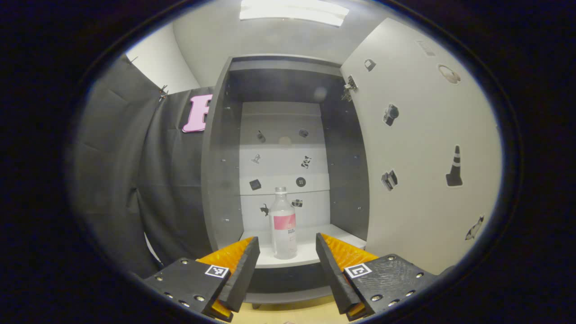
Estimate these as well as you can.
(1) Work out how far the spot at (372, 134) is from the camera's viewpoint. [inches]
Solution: Approx. 11.1 inches
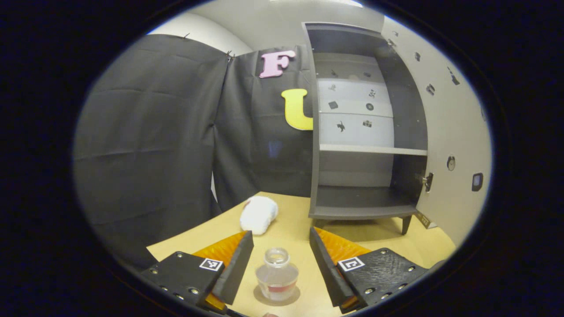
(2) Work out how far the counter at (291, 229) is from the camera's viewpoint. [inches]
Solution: Approx. 19.1 inches
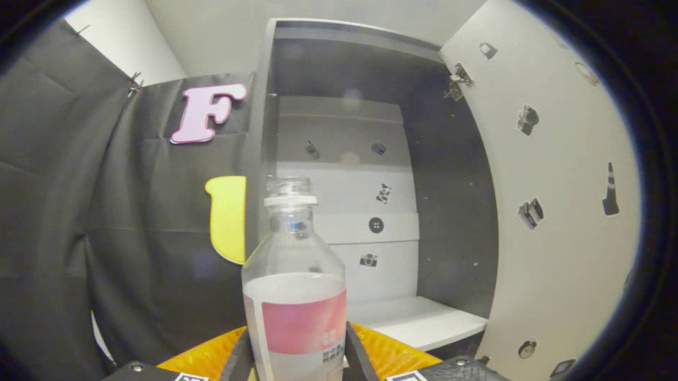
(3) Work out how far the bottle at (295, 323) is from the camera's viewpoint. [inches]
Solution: Approx. 3.5 inches
